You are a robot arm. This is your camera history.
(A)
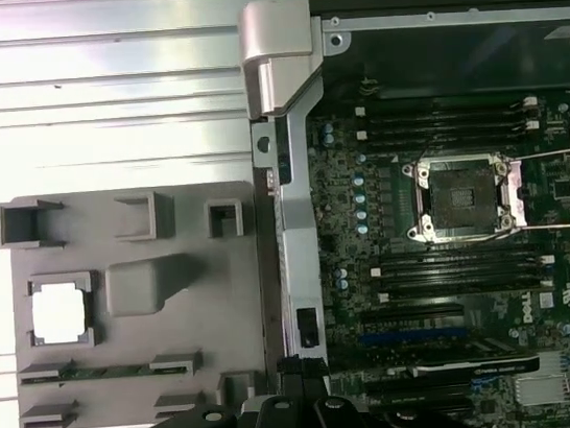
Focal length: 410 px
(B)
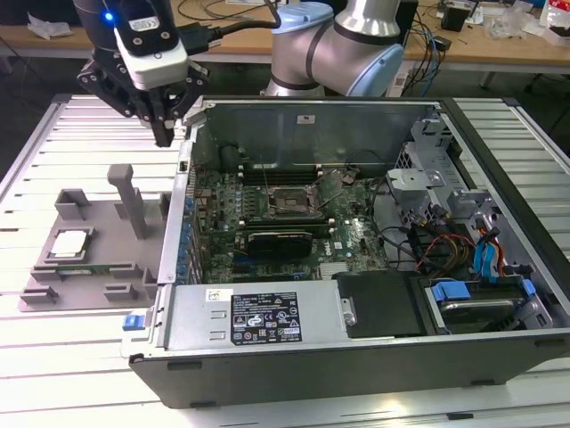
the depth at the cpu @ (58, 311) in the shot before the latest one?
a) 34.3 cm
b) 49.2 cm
a)
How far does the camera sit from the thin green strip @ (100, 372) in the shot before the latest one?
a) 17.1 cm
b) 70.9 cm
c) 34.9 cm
c)
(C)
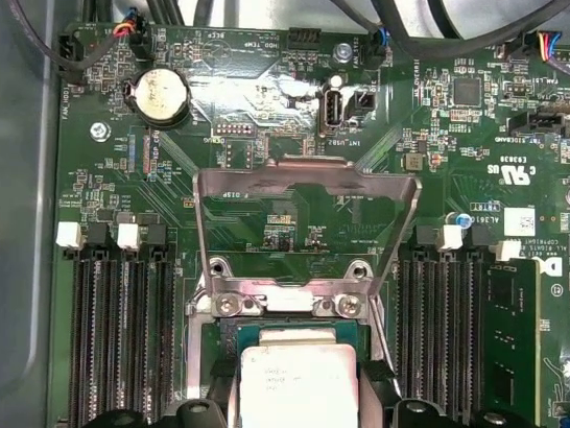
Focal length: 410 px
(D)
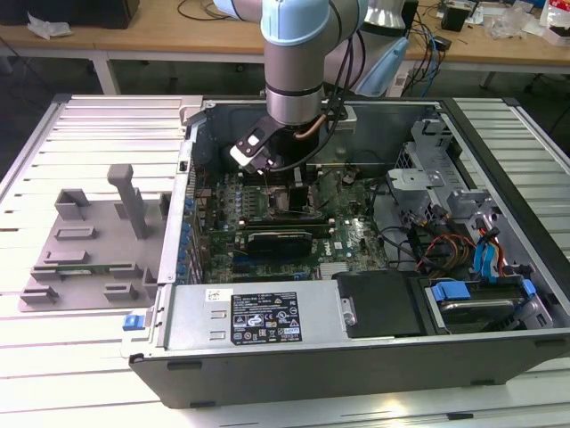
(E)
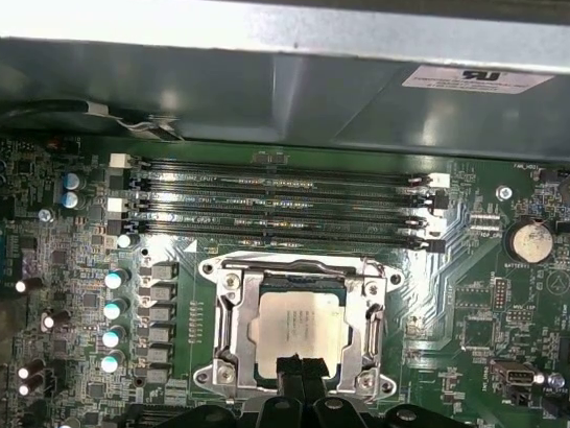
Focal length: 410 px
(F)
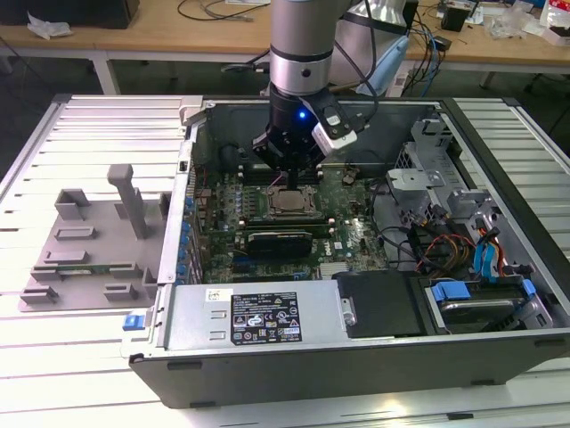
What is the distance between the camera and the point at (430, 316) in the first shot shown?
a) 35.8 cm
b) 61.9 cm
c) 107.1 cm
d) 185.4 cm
a)
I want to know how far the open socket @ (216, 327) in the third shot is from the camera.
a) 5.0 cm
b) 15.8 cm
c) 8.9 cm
b)
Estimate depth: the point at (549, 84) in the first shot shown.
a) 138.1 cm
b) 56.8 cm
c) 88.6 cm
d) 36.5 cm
d)
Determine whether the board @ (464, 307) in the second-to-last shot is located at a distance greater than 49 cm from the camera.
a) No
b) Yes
a)
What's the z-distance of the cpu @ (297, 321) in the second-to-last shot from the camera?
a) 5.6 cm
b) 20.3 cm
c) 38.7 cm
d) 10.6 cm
b)
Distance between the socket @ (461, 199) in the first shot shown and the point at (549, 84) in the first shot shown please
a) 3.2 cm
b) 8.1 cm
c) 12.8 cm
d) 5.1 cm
c)
